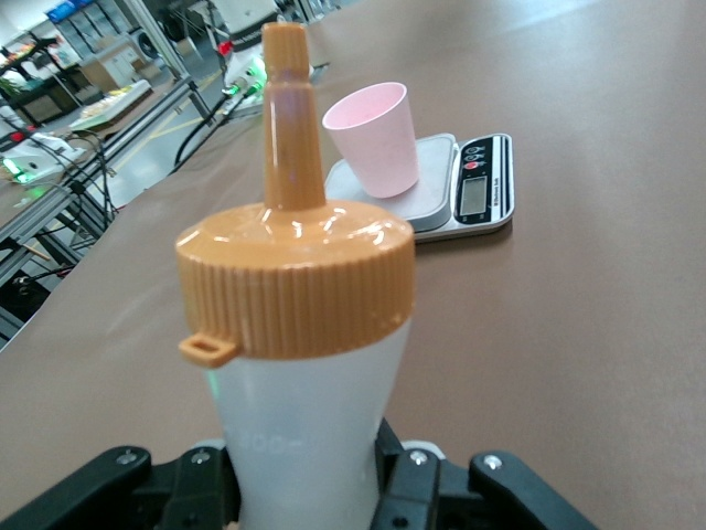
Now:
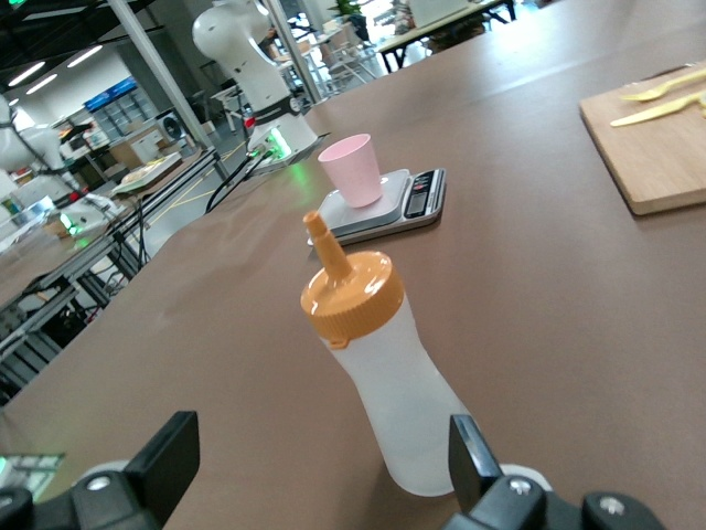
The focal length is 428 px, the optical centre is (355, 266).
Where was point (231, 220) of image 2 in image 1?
[203, 184]
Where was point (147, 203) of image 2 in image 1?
[110, 145]
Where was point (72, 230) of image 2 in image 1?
[21, 177]
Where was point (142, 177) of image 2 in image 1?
[104, 111]
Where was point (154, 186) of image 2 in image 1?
[119, 122]
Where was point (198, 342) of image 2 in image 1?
[149, 401]
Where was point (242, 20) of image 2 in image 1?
out of view
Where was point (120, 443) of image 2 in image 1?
out of view
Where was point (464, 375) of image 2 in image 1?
out of view
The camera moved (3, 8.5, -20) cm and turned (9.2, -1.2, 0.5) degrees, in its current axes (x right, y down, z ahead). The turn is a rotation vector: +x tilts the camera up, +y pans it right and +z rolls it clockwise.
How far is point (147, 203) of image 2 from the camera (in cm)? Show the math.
Same point in image 1: (110, 145)
Lens distortion: small
Corrected for the turn = (110, 145) rotated by (-9.2, 1.2, -0.5) degrees = (128, 220)
Disparity in x = 128 - 147 = -19 px
Pixels from centre = 128 - 355 = -227 px
Depth = (focal length * move right - pixels from centre * move ahead) / disparity = (428 * 3 - (-227) * (-20)) / (-19) = (1284 - 4540) / (-19) = -3256 / (-19) = 171.4 cm
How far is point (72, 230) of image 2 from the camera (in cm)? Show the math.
Same point in image 1: (21, 177)
Lens distortion: small
Corrected for the turn = (21, 177) rotated by (-9.2, 1.2, -0.5) degrees = (41, 251)
Disparity in x = 41 - 72 = -31 px
Pixels from centre = 41 - 355 = -314 px
Depth = (focal length * move right - pixels from centre * move ahead) / disparity = (428 * 3 - (-314) * (-20)) / (-31) = (1284 - 6280) / (-31) = -4996 / (-31) = 161.2 cm
